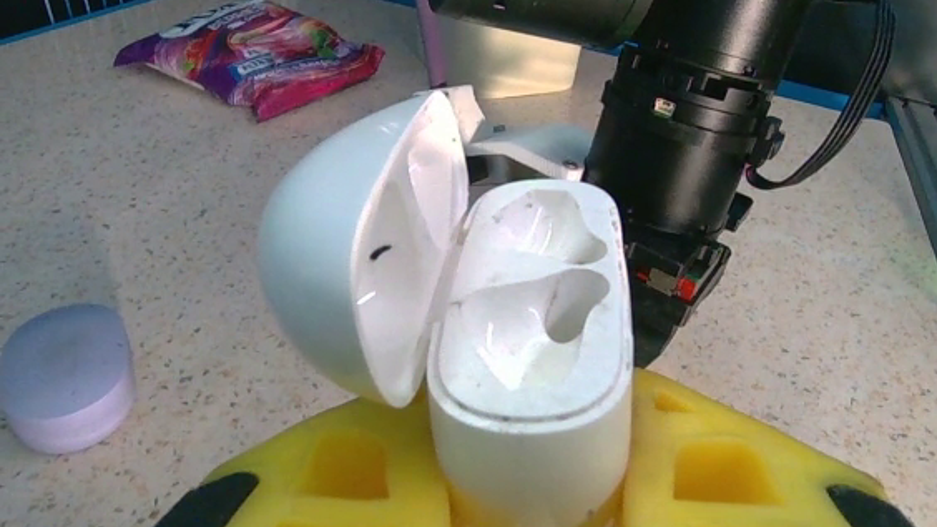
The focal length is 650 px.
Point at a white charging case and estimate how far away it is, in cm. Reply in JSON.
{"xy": [392, 283], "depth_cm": 6.5}
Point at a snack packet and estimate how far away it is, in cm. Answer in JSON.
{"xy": [268, 59], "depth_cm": 47.1}
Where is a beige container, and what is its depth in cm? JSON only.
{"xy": [504, 64], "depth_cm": 52.1}
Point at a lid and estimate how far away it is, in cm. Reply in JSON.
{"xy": [359, 225], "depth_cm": 5.9}
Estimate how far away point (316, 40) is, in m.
0.512
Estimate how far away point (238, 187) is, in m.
0.387
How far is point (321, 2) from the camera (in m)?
0.684
